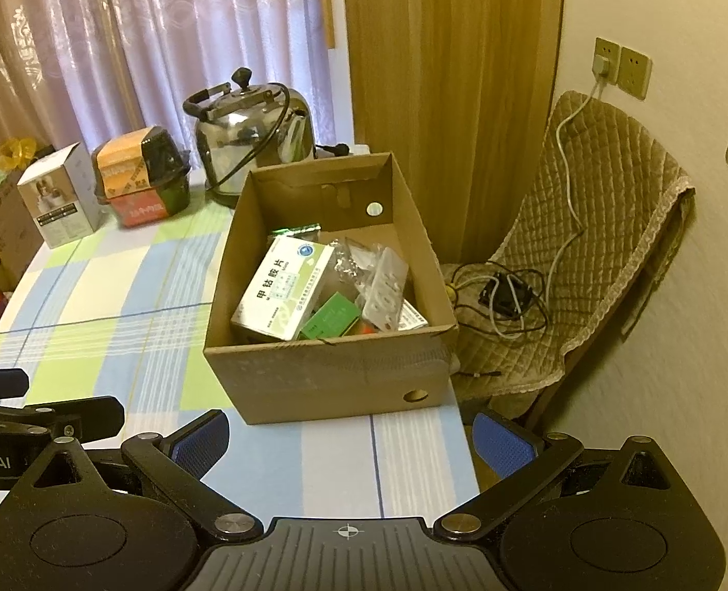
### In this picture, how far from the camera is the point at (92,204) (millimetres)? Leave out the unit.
671

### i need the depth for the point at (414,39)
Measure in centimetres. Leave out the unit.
67.9

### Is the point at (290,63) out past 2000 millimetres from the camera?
No

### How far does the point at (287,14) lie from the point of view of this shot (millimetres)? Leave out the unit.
1210

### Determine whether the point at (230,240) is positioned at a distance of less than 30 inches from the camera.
Yes

